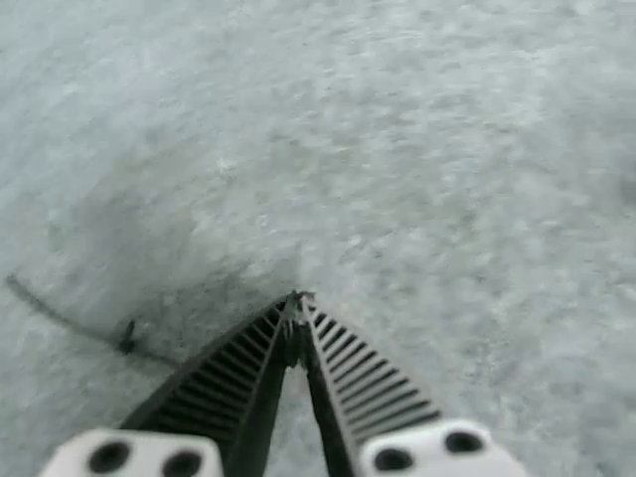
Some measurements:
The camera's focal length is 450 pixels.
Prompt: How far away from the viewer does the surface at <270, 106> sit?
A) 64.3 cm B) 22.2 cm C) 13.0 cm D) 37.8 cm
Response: B)

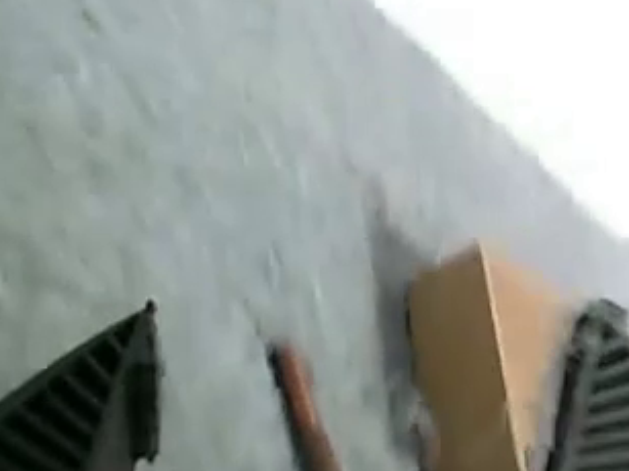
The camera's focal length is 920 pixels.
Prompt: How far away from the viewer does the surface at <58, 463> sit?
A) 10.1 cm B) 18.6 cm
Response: A)

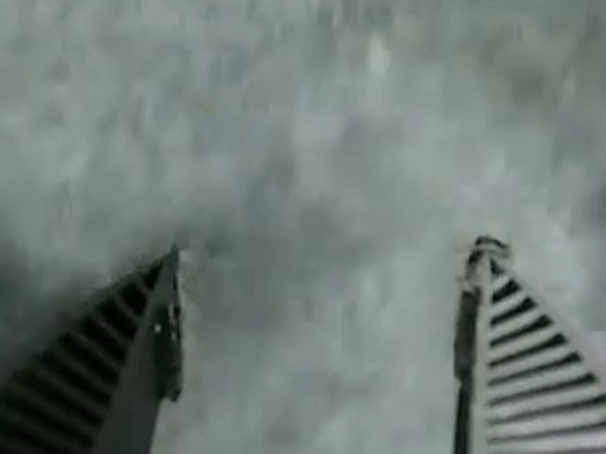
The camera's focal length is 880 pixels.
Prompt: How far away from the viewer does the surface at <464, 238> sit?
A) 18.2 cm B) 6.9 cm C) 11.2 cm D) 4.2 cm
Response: A)

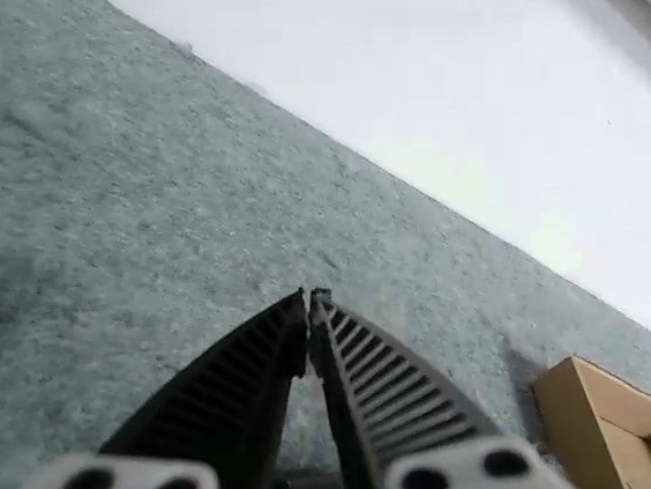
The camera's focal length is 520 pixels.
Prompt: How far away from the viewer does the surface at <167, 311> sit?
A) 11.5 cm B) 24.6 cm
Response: B)

